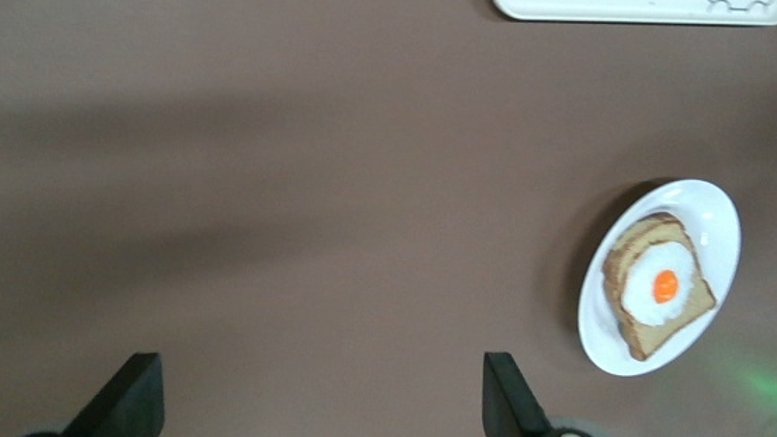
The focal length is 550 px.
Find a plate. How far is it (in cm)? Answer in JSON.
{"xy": [699, 203], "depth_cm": 55.9}
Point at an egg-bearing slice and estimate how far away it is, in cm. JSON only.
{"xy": [658, 283], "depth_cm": 55.1}
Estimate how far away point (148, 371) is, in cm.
14.0
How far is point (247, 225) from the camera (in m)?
0.401
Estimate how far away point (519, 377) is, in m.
0.133
